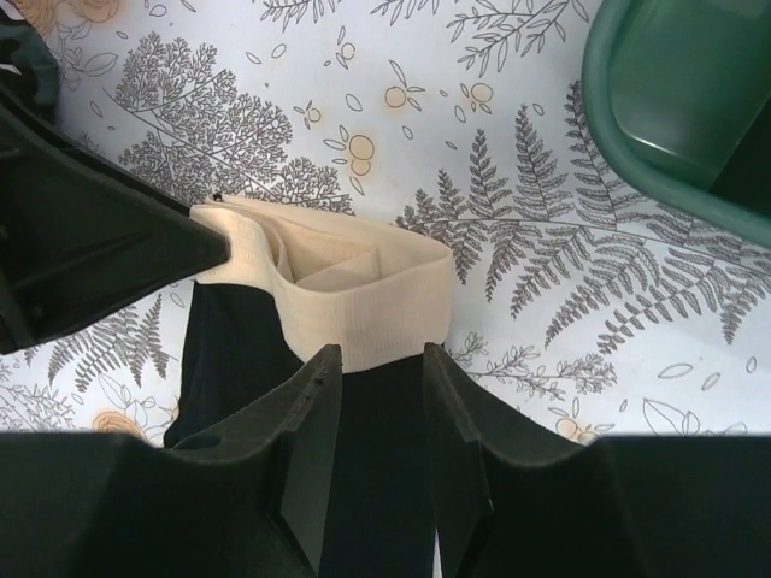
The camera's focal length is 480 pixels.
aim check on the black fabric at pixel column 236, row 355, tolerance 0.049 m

No.

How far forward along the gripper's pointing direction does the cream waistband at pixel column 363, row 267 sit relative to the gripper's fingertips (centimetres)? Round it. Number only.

5

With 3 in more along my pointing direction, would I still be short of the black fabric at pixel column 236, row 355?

No.

